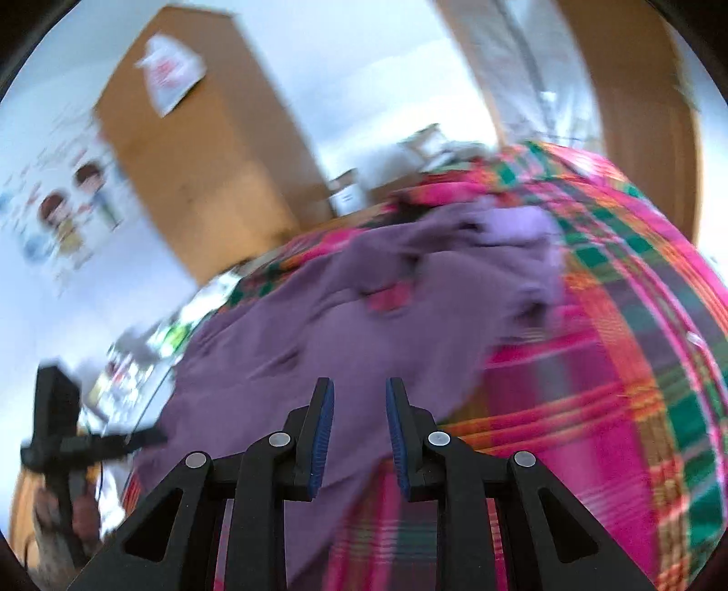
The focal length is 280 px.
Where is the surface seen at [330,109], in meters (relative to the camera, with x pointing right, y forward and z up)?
(-0.176, 1.211, 1.090)

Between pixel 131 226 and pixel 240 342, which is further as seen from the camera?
pixel 131 226

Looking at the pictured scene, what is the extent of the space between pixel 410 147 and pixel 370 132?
0.832ft

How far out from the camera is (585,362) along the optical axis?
0.520ft

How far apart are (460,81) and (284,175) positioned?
989mm

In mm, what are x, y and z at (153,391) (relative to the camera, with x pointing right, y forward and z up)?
(-728, 748, -274)

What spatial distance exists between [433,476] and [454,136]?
153.1cm

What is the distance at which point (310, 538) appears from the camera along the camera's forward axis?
147mm

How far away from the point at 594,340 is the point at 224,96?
4.288 feet

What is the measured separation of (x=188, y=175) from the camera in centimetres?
98.1

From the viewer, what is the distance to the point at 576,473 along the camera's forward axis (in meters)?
0.11

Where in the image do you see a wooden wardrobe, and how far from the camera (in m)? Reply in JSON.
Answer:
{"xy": [204, 154], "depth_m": 0.914}

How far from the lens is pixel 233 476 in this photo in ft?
0.21

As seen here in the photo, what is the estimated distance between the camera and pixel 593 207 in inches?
10.88

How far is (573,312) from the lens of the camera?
19.4 centimetres

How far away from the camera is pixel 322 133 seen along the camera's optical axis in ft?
4.31

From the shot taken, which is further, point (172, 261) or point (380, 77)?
point (172, 261)

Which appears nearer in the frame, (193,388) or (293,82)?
(193,388)
